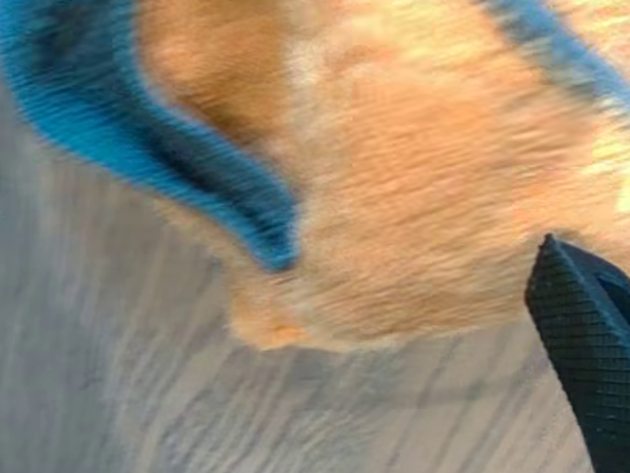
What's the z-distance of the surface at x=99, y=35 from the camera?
0.171 metres
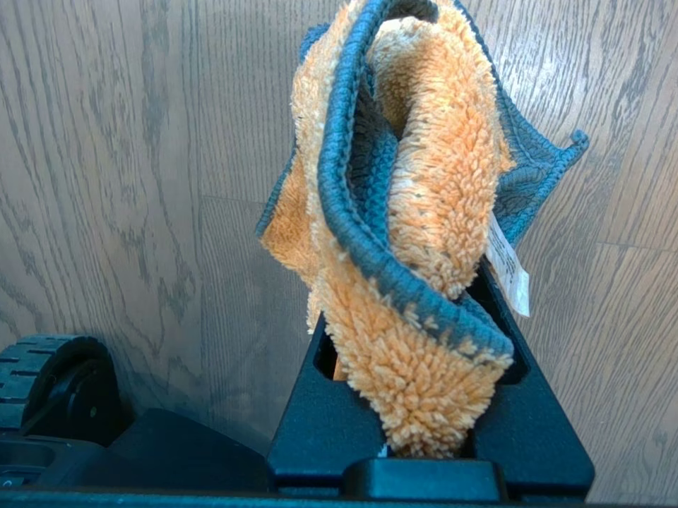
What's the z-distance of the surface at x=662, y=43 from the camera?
0.348 metres
